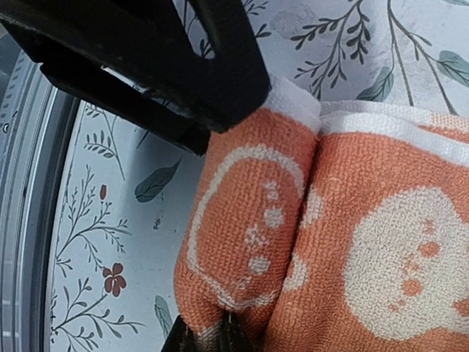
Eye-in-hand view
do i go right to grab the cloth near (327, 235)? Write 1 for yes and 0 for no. 1
